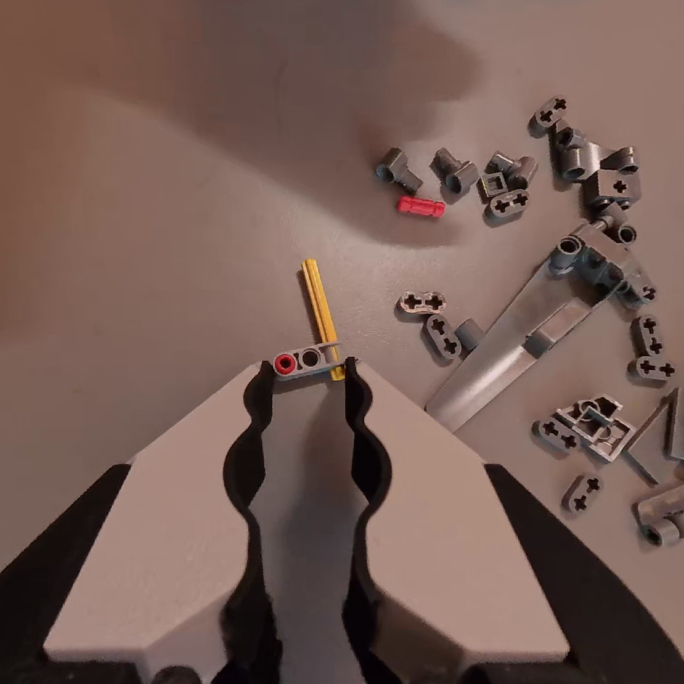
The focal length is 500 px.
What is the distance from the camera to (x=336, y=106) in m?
0.184

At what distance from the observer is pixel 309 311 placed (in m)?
0.163

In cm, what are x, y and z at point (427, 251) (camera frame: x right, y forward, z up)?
(2.8, 17.7, 2.8)

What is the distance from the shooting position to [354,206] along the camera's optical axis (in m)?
0.176

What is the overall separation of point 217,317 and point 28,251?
6.0cm

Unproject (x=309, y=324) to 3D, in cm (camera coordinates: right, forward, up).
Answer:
(-1.1, 16.2, 0.4)

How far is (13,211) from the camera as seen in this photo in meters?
0.153

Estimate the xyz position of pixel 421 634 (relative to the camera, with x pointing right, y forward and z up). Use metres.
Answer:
(0.010, 0.062, -0.039)

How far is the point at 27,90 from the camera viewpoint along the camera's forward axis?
0.539 feet

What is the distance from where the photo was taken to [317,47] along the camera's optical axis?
18.8 cm

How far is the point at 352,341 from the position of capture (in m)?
0.163

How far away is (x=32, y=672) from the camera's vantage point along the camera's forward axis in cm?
5.2

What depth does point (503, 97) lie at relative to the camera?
198 millimetres
